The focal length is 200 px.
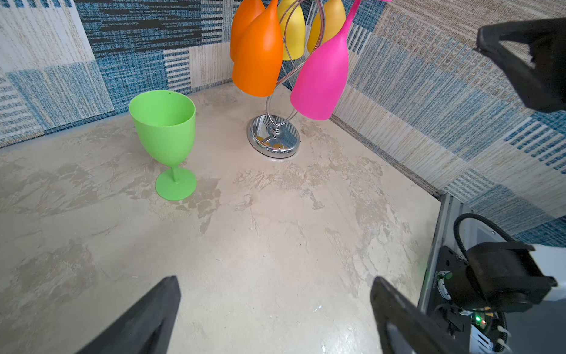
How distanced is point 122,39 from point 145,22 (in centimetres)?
6.0

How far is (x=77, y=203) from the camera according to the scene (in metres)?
0.33

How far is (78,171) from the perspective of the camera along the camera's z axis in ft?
1.18

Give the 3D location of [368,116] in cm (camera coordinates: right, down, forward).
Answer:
(28.3, -19.2, 69.1)

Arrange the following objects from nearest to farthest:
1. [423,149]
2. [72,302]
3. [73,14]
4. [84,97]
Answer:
[72,302]
[73,14]
[84,97]
[423,149]

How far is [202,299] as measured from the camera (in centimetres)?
30.4

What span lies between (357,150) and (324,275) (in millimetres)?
401

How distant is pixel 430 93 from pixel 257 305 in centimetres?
63.7

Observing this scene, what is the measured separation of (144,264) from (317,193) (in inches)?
14.10

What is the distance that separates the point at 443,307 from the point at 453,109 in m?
0.44

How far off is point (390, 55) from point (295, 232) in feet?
1.74

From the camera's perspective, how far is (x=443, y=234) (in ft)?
1.77

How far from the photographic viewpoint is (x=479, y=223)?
0.61 meters

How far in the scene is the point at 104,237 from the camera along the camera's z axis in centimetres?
31.2

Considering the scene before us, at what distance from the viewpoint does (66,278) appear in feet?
0.89

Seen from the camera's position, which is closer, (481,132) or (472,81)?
(472,81)

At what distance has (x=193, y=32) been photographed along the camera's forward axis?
515 mm

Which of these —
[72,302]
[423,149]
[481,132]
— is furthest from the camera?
[423,149]

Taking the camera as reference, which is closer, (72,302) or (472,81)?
(72,302)

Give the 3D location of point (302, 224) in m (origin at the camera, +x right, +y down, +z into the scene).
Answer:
(0.039, 0.093, 0.432)

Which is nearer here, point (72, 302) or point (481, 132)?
point (72, 302)

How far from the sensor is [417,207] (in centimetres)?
57.5

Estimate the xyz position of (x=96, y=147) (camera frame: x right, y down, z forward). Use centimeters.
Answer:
(-37.9, -5.5, 39.5)
